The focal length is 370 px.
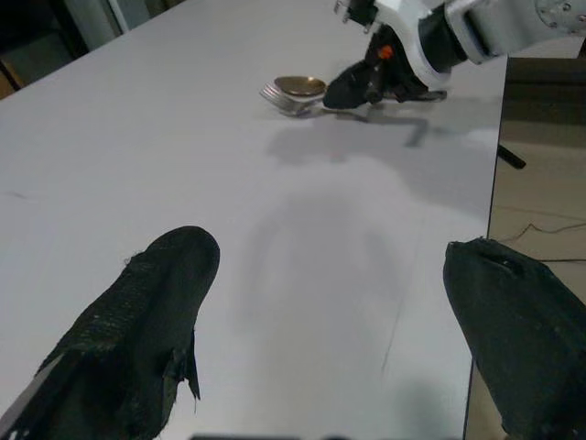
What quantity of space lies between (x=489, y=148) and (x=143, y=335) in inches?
12.34

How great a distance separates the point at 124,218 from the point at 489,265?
28.4 cm

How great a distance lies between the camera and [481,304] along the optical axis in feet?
0.268

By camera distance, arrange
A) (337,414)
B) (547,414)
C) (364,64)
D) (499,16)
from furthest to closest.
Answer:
(364,64) > (499,16) > (337,414) > (547,414)

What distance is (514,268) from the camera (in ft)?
0.243

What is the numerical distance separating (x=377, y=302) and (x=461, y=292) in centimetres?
13.2

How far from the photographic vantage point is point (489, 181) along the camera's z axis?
0.915 feet

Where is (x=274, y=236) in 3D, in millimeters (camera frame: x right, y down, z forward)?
(-14, 11, 266)

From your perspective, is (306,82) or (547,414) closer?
(547,414)

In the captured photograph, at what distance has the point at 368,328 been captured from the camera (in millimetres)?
208

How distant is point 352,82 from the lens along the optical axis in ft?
1.119

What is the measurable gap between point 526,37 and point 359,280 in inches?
7.61

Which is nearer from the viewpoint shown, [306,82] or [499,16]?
[499,16]

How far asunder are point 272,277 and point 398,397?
0.331 feet

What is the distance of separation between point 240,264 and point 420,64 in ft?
0.658

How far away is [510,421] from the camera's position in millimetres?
70

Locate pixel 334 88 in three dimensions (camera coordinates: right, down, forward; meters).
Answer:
(0.039, -0.127, 0.360)

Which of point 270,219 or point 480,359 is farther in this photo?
point 270,219

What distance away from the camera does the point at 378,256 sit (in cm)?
24.2

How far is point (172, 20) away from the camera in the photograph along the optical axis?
0.744 meters

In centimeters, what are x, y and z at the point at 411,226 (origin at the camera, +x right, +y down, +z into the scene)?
(8.0, 0.4, 25.6)

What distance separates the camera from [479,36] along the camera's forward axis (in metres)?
0.257

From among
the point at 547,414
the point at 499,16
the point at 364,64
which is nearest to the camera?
the point at 547,414
